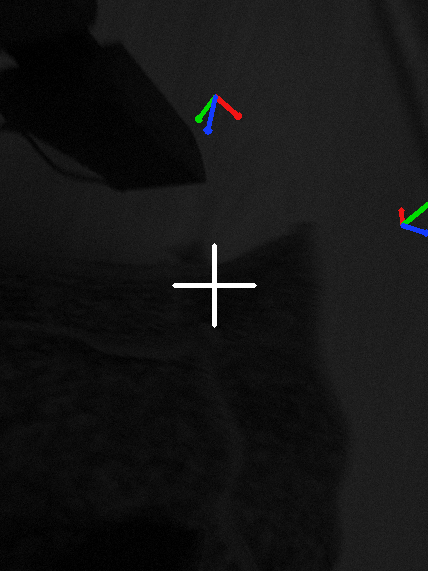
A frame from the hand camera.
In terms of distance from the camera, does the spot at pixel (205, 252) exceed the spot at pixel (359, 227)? No
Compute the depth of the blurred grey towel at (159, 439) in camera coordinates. 9.6 cm
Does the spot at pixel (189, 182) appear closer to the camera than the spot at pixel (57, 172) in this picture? Yes
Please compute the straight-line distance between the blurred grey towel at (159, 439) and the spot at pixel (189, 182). 6.3 cm
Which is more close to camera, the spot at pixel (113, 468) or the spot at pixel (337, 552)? The spot at pixel (113, 468)
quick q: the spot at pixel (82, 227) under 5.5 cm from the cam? No
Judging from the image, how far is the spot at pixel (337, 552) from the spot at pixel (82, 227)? 17.5 cm
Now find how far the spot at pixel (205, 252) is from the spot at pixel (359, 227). 8.4 cm
